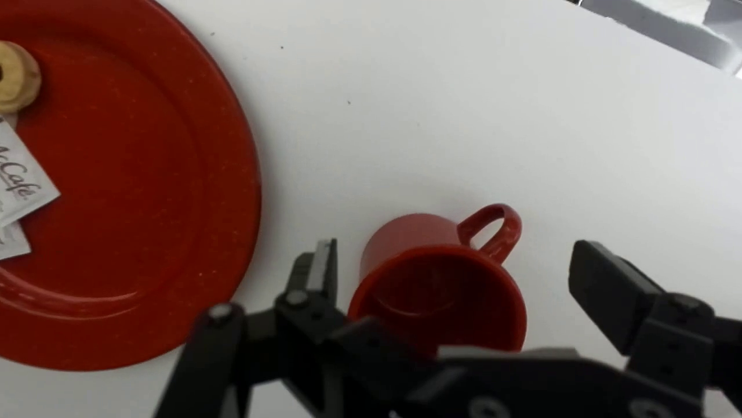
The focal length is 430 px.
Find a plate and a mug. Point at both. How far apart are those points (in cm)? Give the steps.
Plate: pixel (139, 173), depth ~ 27.6 cm
Mug: pixel (437, 284), depth ~ 29.9 cm
Gap across the image ~ 21.1 cm
Depth gap = 29.9 - 27.6 = 2.3 cm
Straight-line distance = sqrt(gap across the image**2 + depth gap**2) = sqrt(21.1**2 + 2.3**2) = 21.2 cm
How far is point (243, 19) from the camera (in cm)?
25.5
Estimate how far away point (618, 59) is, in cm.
26.4
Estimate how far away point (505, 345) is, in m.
0.231
